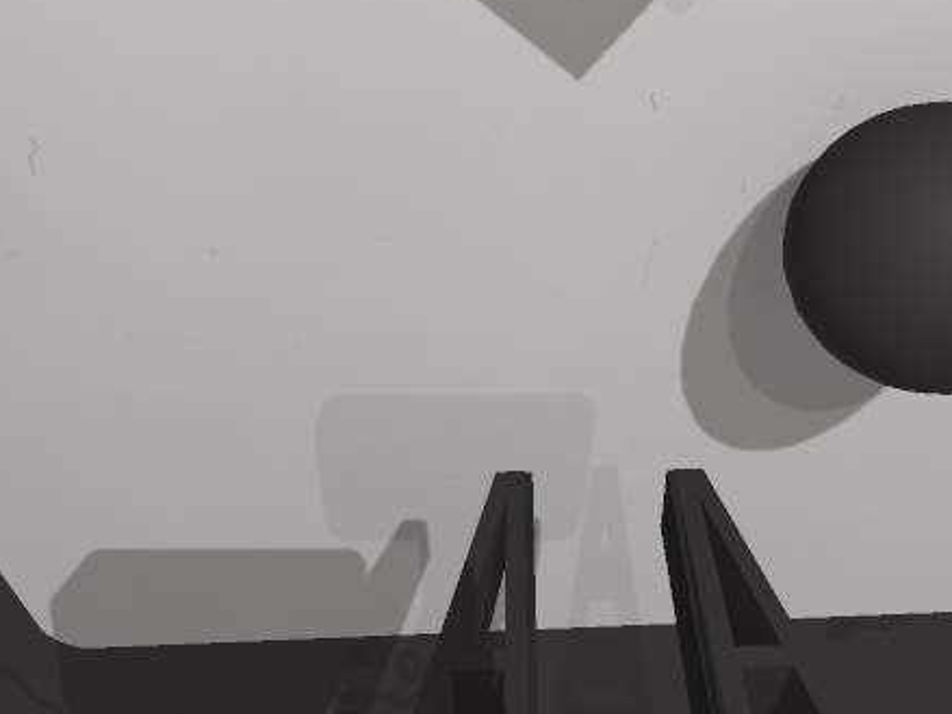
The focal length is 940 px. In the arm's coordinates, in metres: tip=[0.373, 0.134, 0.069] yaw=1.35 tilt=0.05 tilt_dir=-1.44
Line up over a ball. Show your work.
Ball: pixel (944, 248)
Spot straight below the gripper: (589, 274)
Error right in the image ~ 0.043 m
Error up in the image ~ 0.032 m
Image right, in the arm's axes = (cos(yaw), sin(yaw)) = (cos(1.35), sin(1.35)) = (0.219, 0.976)
Image up, in the arm's axes = (-sin(yaw), cos(yaw)) = (-0.976, 0.219)
Move = error right * image right + error up * image up = 0.043 * (0.219, 0.976) + 0.032 * (-0.976, 0.219) = (-0.022, 0.049) m
Goal = tip + move = (0.373, 0.134) + (-0.022, 0.049) = (0.351, 0.183) m
Distance to move = sqrt((-0.022)**2 + 0.049**2) = 0.054 m
Lined up before moving (within 0.02 m)? 0.054 >= 0.02, so no
